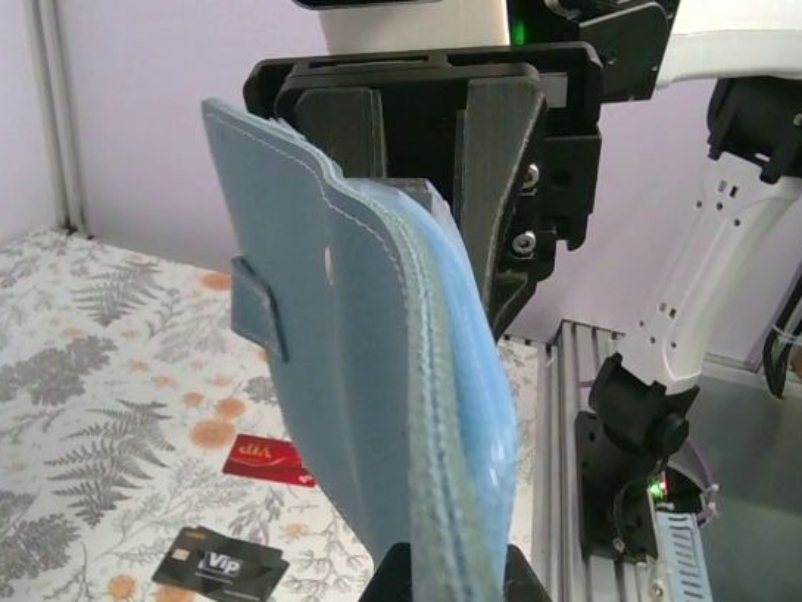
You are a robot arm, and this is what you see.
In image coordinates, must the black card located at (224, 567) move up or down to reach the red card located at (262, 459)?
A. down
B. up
B. up
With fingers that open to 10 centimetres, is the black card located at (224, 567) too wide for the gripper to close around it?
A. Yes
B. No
B. No
